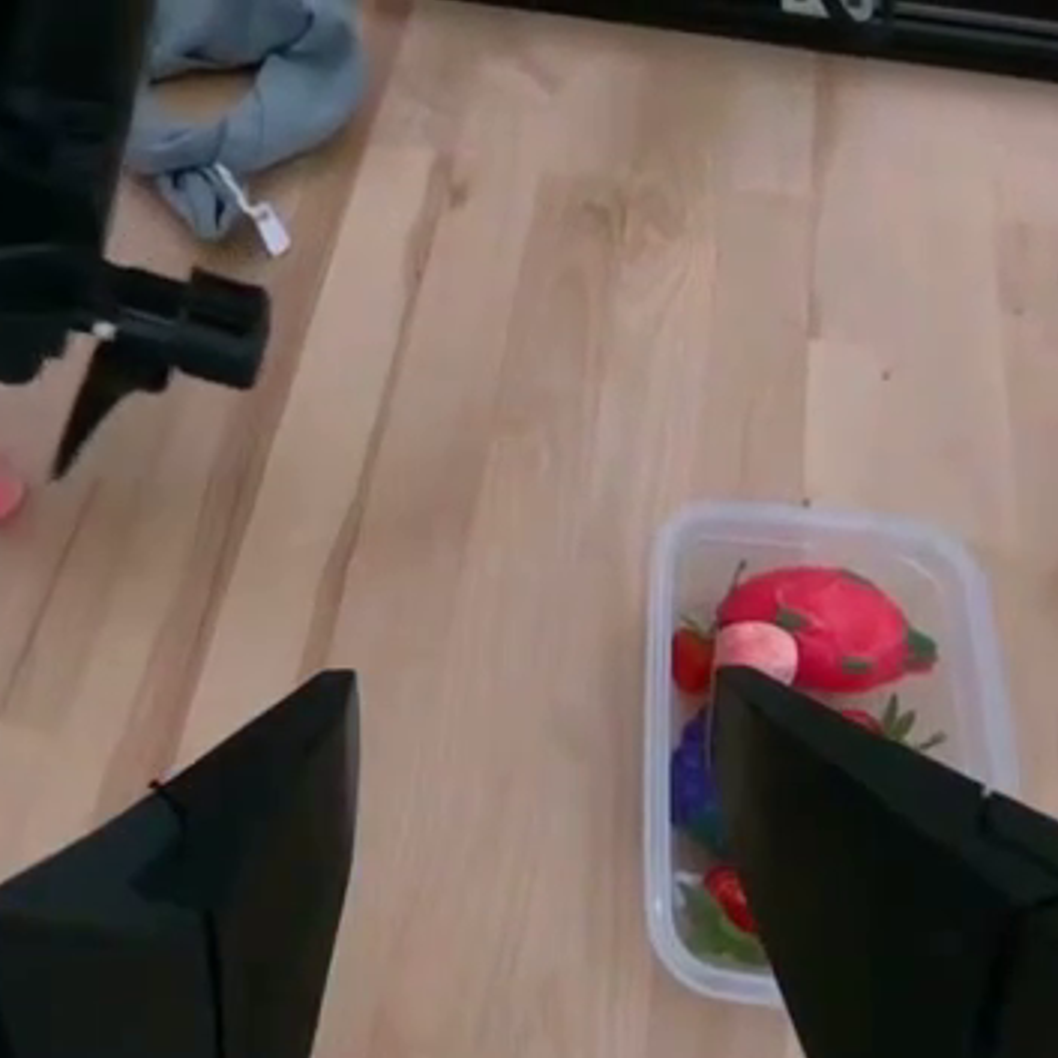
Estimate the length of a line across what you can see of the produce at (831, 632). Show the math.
Actual size ~ 6.1 cm
Opposite edges: (755, 576), (895, 679)
Size in pixels = sqrt((895 - 755)**2 + (679 - 576)**2) = 174 px
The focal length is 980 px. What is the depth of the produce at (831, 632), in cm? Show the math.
Distance from the camera = focal length * actual size / size in pixels = 980 * 6.1 / 174 = 34.4 cm
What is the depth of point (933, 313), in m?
0.471
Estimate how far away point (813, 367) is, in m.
0.456
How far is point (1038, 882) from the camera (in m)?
0.060
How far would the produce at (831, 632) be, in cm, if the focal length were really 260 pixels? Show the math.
Distance from the camera = focal length * actual size / size in pixels = 260 * 6.1 / 174 = 9.1 cm
